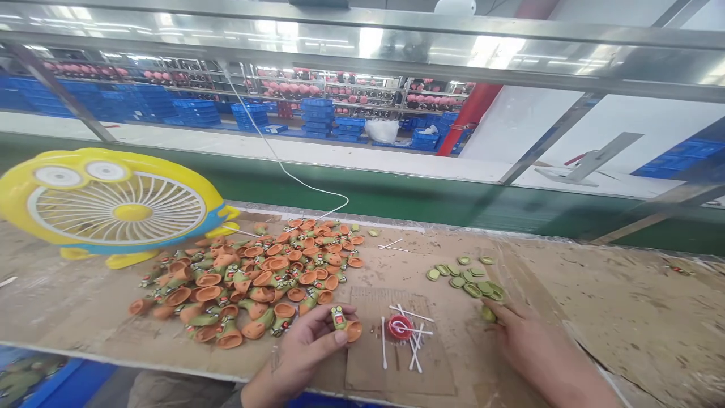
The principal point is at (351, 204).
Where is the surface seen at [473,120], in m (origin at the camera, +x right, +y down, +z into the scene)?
(1.074, -0.986, 1.557)

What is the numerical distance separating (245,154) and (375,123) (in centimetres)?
319.9

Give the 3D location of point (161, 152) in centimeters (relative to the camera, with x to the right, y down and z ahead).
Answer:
(-88.2, -32.6, 82.2)

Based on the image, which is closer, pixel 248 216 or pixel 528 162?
pixel 248 216

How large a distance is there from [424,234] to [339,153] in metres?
0.783

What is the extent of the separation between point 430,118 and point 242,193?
6.560 m

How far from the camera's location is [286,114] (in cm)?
484.9

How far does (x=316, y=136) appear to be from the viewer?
3320mm

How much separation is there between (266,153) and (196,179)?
0.677 metres

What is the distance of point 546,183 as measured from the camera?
3.020 feet

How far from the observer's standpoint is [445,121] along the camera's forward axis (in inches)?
123.65

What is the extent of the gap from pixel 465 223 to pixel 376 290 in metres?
0.827

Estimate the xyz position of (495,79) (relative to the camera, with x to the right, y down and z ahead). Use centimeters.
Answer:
(40.5, -46.5, 49.4)

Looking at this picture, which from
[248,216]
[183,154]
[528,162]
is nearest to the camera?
[248,216]

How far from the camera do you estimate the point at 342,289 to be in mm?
356

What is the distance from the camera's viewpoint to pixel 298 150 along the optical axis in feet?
3.383

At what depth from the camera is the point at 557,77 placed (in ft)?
1.540

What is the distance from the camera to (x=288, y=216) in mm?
529

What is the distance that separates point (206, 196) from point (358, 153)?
849mm

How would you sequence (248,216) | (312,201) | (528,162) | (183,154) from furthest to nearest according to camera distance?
(183,154)
(528,162)
(312,201)
(248,216)

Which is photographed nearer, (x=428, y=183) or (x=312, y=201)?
(x=312, y=201)

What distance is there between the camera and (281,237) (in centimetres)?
41.4
